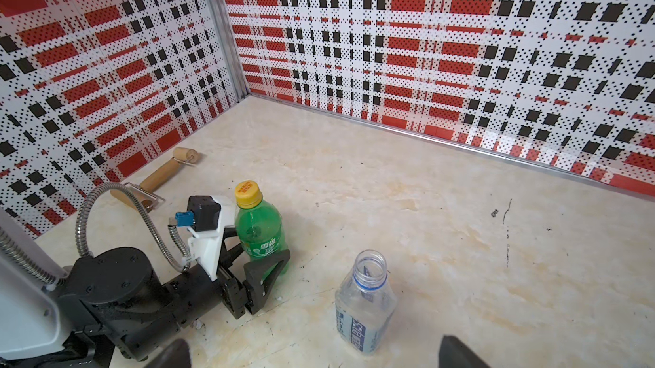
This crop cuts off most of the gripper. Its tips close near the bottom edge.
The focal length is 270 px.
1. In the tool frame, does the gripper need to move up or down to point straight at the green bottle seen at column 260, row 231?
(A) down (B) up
(A) down
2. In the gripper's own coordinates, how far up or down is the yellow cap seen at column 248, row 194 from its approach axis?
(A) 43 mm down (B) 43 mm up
(A) 43 mm down
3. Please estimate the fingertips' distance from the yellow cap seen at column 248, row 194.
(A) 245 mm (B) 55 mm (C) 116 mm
(A) 245 mm
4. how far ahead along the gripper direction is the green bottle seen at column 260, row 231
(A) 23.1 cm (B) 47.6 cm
(A) 23.1 cm
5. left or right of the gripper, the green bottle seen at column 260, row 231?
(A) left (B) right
(A) left
